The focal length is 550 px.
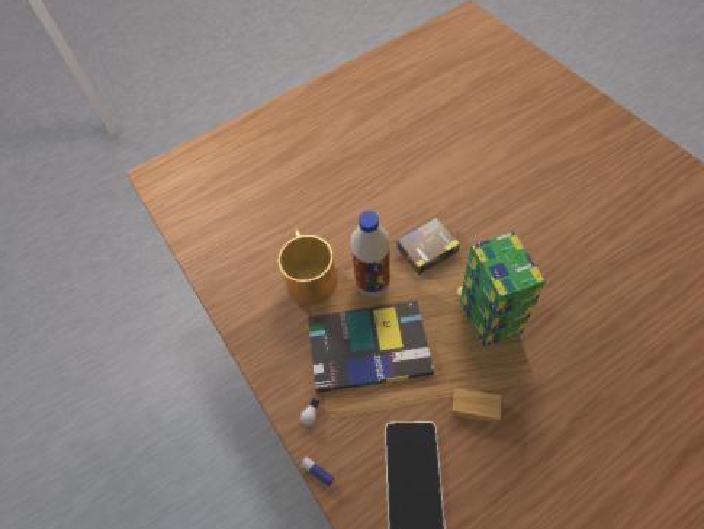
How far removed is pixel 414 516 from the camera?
0.757 m

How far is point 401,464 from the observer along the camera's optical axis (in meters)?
0.794

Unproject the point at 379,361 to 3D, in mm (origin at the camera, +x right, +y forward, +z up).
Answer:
(44, 871, -152)

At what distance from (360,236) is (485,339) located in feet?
0.837

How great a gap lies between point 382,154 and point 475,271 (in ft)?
1.327

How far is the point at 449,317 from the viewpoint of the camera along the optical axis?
916 mm

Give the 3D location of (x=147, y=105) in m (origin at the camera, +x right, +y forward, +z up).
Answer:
(-0.860, 2.296, 0.668)

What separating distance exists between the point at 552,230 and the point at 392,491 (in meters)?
0.532

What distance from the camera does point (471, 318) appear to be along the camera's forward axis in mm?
902

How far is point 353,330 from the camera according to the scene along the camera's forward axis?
901 millimetres

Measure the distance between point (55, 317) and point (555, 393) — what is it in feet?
5.221

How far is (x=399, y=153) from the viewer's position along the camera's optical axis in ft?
3.653

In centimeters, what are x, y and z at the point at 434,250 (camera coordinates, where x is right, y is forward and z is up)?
(14.3, 95.4, 2.4)

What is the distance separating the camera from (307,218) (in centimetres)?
104.4

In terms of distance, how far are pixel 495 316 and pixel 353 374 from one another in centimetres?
23.7

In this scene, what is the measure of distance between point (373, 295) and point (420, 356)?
0.450 feet

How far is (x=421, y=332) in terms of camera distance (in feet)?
2.926

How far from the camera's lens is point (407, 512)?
29.94 inches
